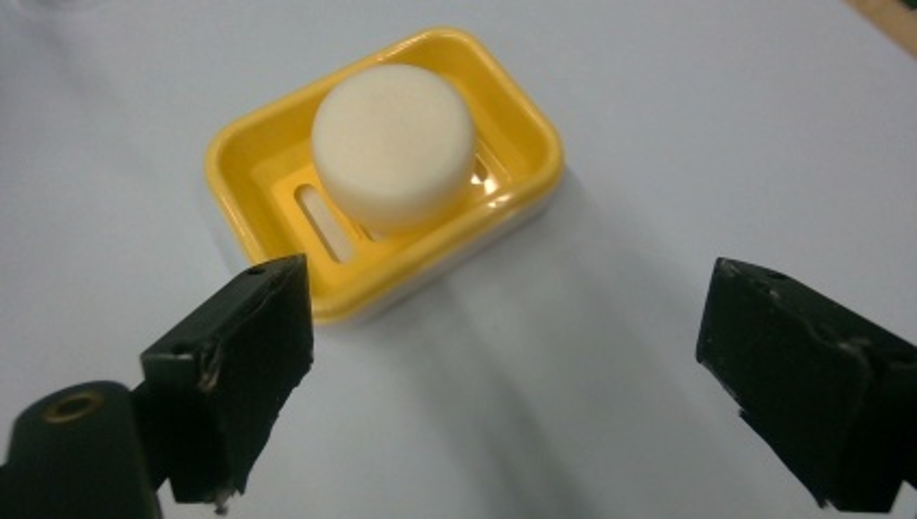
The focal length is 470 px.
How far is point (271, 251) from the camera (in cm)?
17.9
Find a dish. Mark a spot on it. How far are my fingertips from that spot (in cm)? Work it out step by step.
Where the fingertips would meet: pixel (494, 286), depth ≈ 11.2 cm
Dish: pixel (504, 117), depth ≈ 20.9 cm
Ahead = object depth − fingertip depth = 20.9 − 11.2 = 9.7 cm
Right of the fingertips ≈ 1.2 cm
Down from the fingertips ≈ -6.9 cm
Total distance = √(ahead² + right² + down²) = √(9.7² + 1.2² + (-6.9)²) = 12.0 cm
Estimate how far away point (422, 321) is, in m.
0.201
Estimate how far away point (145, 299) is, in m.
0.199
